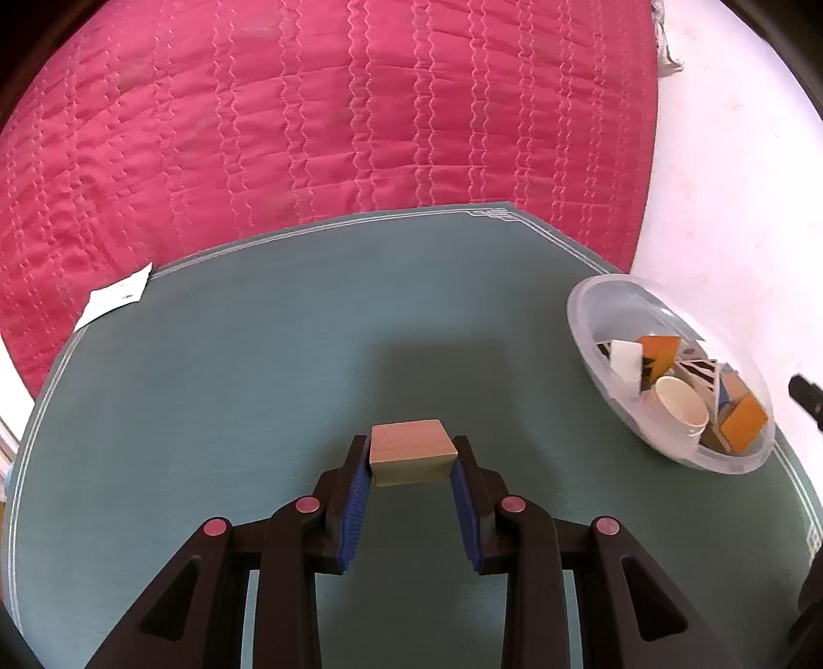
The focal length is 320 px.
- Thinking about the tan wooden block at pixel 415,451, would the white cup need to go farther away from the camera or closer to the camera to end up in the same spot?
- Closer
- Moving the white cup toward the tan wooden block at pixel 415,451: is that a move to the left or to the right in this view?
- Left
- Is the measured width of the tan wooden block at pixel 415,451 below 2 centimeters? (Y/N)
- N
